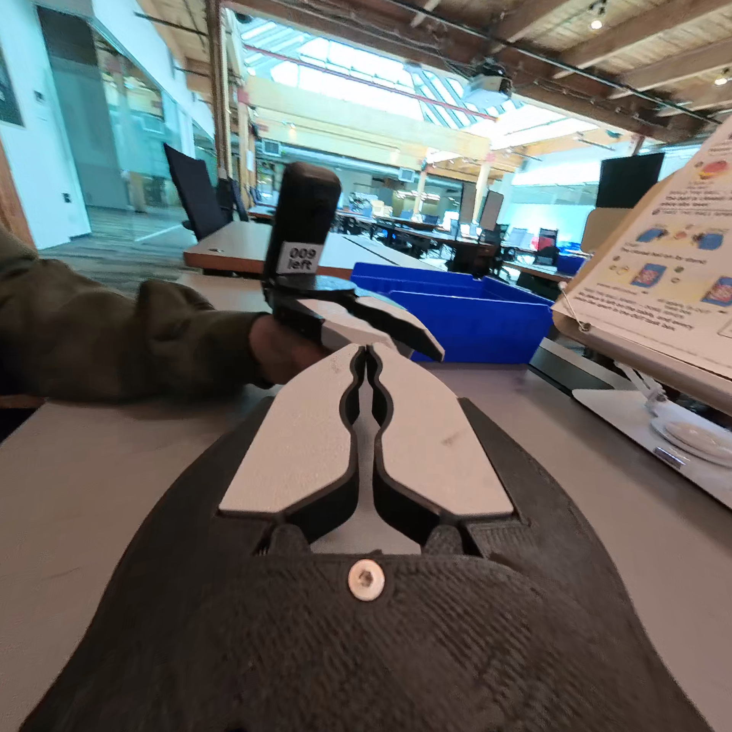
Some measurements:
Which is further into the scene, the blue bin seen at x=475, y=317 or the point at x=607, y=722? blue bin seen at x=475, y=317
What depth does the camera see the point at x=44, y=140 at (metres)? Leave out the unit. 3.500
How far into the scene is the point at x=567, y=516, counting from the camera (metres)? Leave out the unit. 0.064
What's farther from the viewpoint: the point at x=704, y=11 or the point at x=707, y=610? point at x=704, y=11
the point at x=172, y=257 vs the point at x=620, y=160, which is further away point at x=172, y=257
